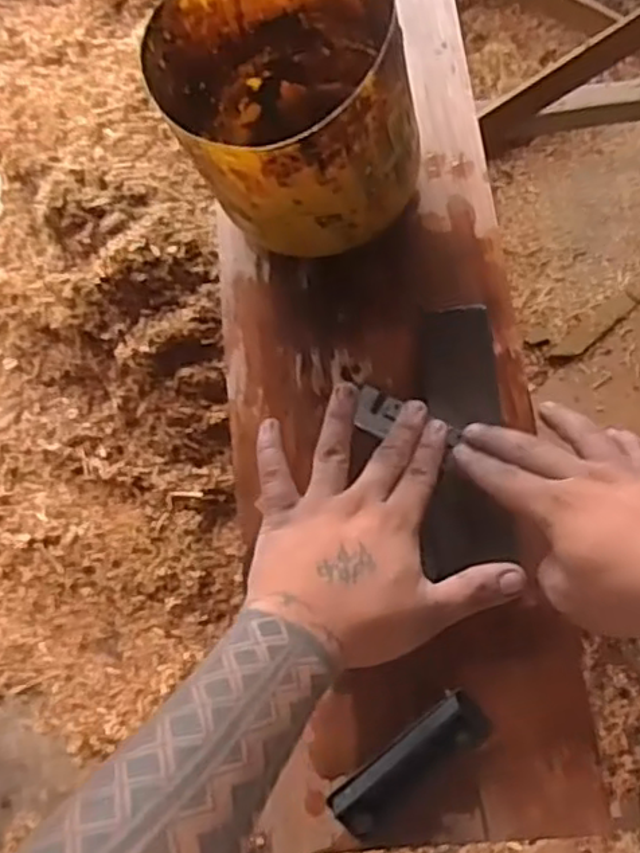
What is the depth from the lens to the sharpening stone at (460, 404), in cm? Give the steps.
Opposite edges: (441, 310), (474, 566)
Real span across the view ≈ 18.5 cm
Span in the image = √((474 - 441)² + (566 - 310)²) = 258 px
Focal length ≈ 820 px
Depth = focal length × real span / span in the image = 820 × 18.5 / 258 = 58.8 cm
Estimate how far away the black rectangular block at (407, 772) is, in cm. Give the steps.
Opposite edges: (339, 824), (479, 706)
Real span across the view ≈ 11.4 cm
Span in the image = √((479 - 339)² + (824 - 706)²) = 183 px
Depth = focal length × real span / span in the image = 820 × 11.4 / 183 = 51.1 cm
